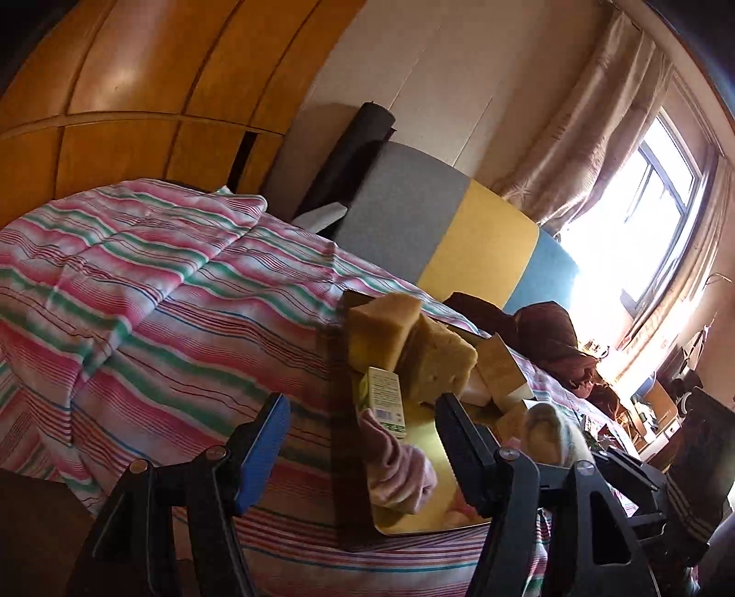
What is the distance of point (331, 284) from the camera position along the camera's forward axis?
42.4cm

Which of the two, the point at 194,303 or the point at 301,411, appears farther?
the point at 194,303

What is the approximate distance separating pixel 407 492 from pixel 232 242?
41.5cm

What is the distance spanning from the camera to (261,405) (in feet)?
0.70

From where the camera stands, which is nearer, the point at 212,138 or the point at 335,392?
the point at 335,392

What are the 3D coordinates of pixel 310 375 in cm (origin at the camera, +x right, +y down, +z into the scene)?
(-5.0, 5.3, 26.9)

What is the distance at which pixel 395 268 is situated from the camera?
1080 millimetres

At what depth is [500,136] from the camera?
1.01 metres

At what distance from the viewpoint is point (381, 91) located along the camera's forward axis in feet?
3.29

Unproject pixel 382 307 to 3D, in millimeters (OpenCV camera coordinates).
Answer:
(21, -14, 282)

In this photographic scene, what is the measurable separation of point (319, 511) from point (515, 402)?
0.27m

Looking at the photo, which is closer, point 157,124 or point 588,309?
point 157,124

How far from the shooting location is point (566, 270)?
1037 mm

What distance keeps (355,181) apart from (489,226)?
0.57m

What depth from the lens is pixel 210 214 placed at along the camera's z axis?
44.2cm

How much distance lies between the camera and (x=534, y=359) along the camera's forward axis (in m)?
0.61

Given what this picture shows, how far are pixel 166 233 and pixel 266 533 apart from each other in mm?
396
